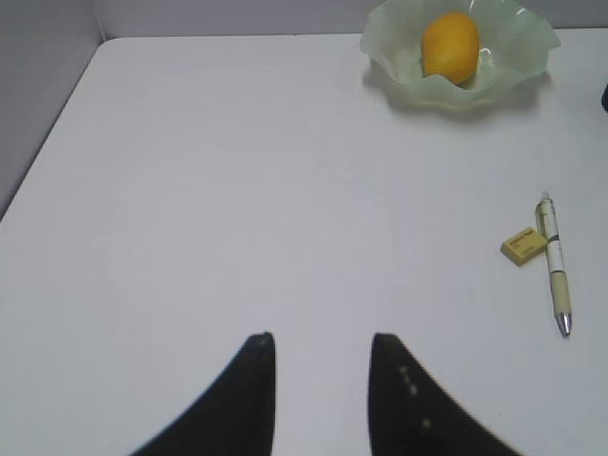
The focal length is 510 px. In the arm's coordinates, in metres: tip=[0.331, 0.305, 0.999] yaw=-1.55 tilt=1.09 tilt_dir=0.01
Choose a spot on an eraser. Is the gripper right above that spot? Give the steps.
Eraser: pixel (522, 246)
Where the gripper would land: below the picture
Offset right in the picture ≈ 0.173 m
Offset up in the picture ≈ 0.218 m
Picture right, in the arm's axes = (cos(yaw), sin(yaw)) = (cos(-1.55), sin(-1.55)) = (0.021, -1.000)
Picture up, in the arm's axes = (-sin(yaw), cos(yaw)) = (1.000, 0.021)
Move = offset right × picture right + offset up × picture up = 0.173 × (0.021, -1.000) + 0.218 × (1.000, 0.021) = (0.222, -0.168) m
Goal = tip + move = (0.331, 0.305) + (0.222, -0.168) = (0.553, 0.137) m
Length of the move = √(0.222² + (-0.168)²) = 0.278 m
Lined up (within 0.02 m)? 0.278 ≥ 0.02, so no
